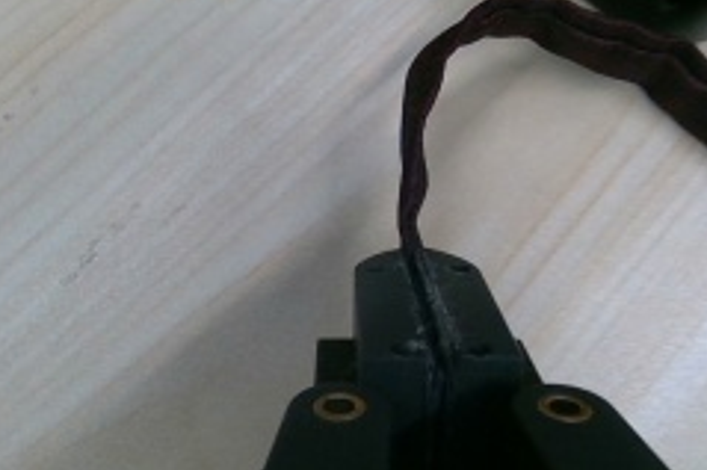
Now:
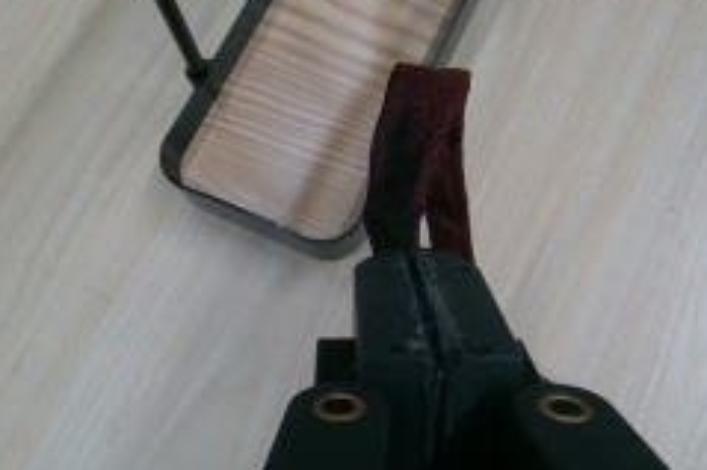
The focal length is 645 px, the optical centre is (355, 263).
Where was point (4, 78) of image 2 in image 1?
out of view
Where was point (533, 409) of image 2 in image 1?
on the gripper
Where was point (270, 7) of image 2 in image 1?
out of view
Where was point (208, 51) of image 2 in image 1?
out of view
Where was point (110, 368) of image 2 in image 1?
[116, 121]
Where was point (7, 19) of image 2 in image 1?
out of view
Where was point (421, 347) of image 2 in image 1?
on the gripper
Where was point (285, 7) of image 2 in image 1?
out of view
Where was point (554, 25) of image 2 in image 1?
out of view
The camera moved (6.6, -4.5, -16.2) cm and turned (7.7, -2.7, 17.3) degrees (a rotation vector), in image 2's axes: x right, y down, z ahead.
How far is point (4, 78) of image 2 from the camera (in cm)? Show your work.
In image 1: out of view, so can't triangulate
Estimated depth ≈ 34.3 cm
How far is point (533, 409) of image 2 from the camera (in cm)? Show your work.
In image 1: it moves with the camera, so can't triangulate
Estimated depth ≈ 7.5 cm
